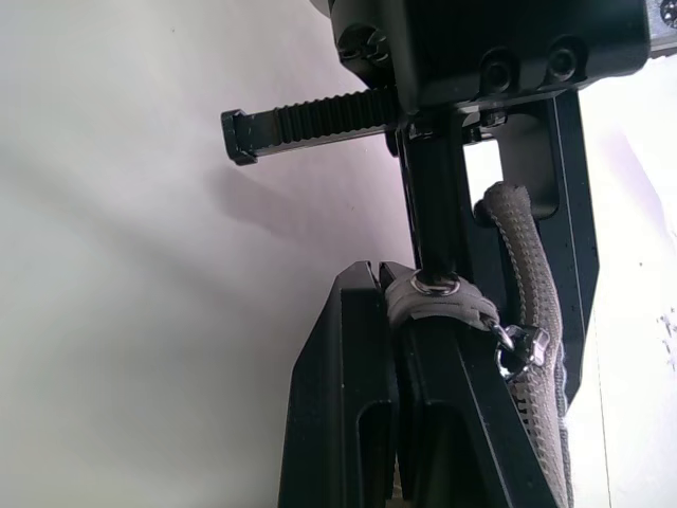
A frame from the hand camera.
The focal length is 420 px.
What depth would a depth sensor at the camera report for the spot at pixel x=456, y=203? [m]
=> 0.080 m
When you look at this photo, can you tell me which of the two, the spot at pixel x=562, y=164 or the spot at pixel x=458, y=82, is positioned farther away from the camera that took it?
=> The spot at pixel x=562, y=164
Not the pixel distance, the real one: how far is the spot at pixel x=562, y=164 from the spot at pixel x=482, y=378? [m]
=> 0.051 m
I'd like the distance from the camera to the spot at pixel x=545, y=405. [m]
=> 0.073 m
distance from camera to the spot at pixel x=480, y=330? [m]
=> 0.071 m
